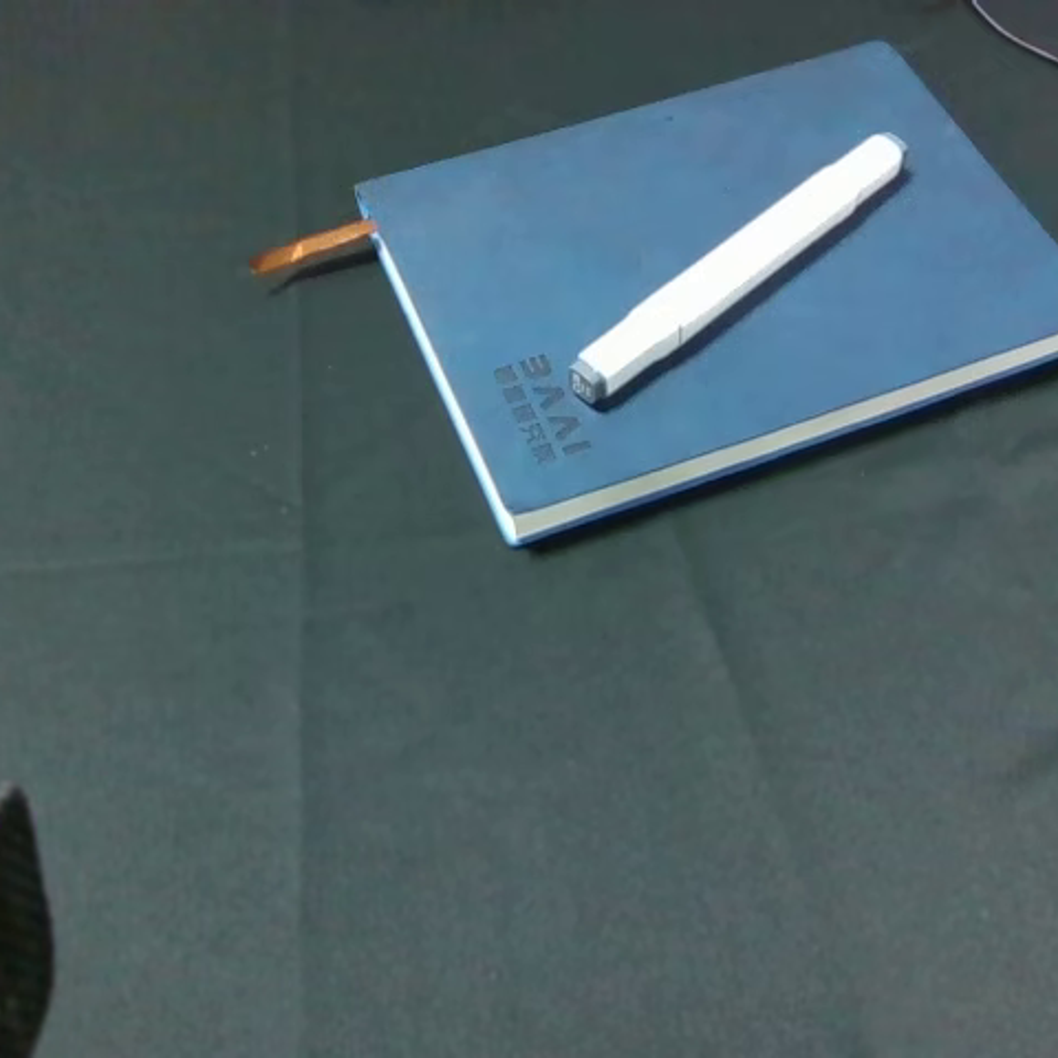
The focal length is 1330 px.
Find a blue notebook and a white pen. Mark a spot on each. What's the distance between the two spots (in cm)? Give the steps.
Blue notebook: pixel (519, 247), depth ≈ 44.4 cm
White pen: pixel (655, 329), depth ≈ 40.8 cm
Gap across the image ≈ 5.3 cm
Depth gap = 44.4 - 40.8 = 3.6 cm
Distance = √(gap across the image² + depth gap²) = √(5.3² + 3.6²) = 6.4 cm
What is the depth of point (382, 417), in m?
0.429
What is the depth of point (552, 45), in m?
0.537
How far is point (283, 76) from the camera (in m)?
0.527
